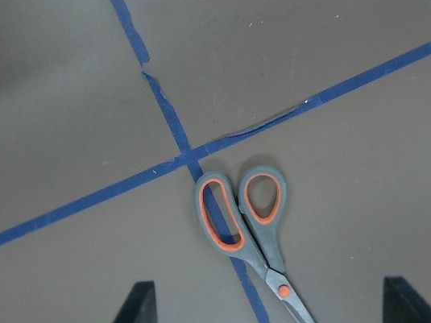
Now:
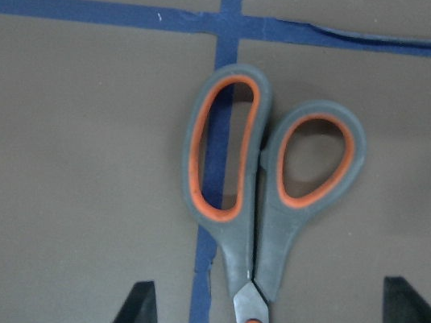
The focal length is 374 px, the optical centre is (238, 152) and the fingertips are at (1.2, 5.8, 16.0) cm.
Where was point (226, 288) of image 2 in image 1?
[259, 279]
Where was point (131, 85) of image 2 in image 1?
[159, 210]
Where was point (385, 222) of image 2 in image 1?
[314, 203]
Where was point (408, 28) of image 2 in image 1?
[270, 113]
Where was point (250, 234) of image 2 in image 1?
[255, 247]
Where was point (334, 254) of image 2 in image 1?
[300, 231]
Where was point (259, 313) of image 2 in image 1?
[282, 281]
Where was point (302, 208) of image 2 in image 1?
[272, 220]
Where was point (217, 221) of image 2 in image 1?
[237, 250]
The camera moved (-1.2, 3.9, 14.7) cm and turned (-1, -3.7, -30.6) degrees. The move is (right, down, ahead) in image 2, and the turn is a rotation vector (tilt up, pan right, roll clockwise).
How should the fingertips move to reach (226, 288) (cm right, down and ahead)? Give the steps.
Match in image 1: (259, 279)
Lens distortion: small
Without the rotation = (259, 279) rotated by (1, 3.7, 30.6) degrees = (216, 271)
Disparity in y = 271 - 288 = -17 px
Pixels from centre = 271 - 152 = 119 px
Depth = (focal length × move down - pixels from centre × move ahead) / disparity = (374 × 3.9 - 119 × 14.7) / (-17) = (1458.6 - 1749.3) / (-17) = -290.7 / (-17) = 17.1 cm
Right of the camera = (x - centre x) × depth / focal length = (226 - 238) × 17.1 / 374 = -0.5 cm
Down from the camera = (y - centre y) × depth / focal length = (288 - 152) × 17.1 / 374 = 6.2 cm
Offset = (right, down, depth) - fingertips = (-0.5, 6.2, 17.1) - (1.2, 5.8, 16.0) = (-1.7, 0.4, 1.1) cm
Between the fingers? maybe
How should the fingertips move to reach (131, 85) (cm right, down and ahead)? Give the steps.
Match in image 1: (159, 210)
Lens distortion: small
Without the rotation = (159, 210) rotated by (1, 3.7, 30.6) degrees = (166, 162)
Disparity in y = 162 - 85 = 77 px
Pixels from centre = 162 - 152 = 10 px
Depth = (focal length × move down - pixels from centre × move ahead) / disparity = (374 × 3.9 - 10 × 14.7) / 77 = (1458.6 - 147) / 77 = 1311.6 / 77 = 17.0 cm
Right of the camera = (x - centre x) × depth / focal length = (131 - 238) × 17.0 / 374 = -4.9 cm
Down from the camera = (y - centre y) × depth / focal length = (85 - 152) × 17.0 / 374 = -3.0 cm
Offset = (right, down, depth) - fingertips = (-4.9, -3.0, 17.0) - (1.2, 5.8, 16.0) = (-6.1, -8.8, 1.0) cm
Between the fingers? no
